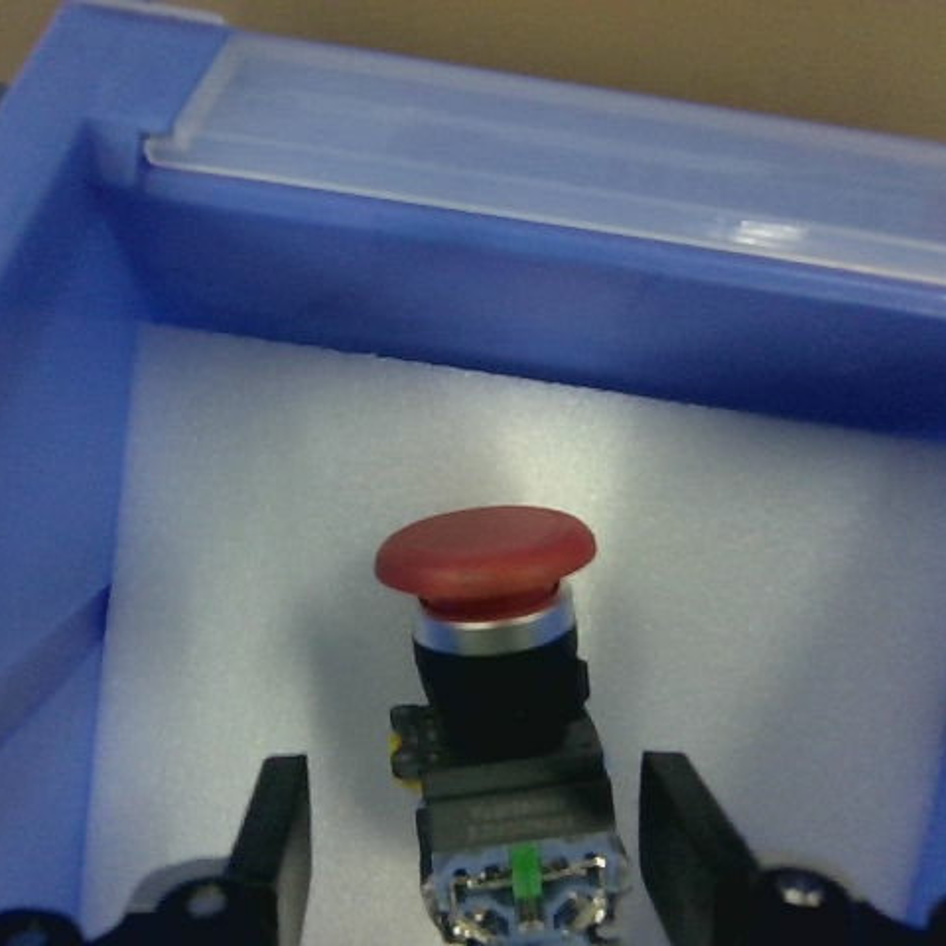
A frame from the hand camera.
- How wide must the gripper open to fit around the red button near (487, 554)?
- 3.7 cm or so.
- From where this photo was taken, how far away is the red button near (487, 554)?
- It's about 15.5 cm away.
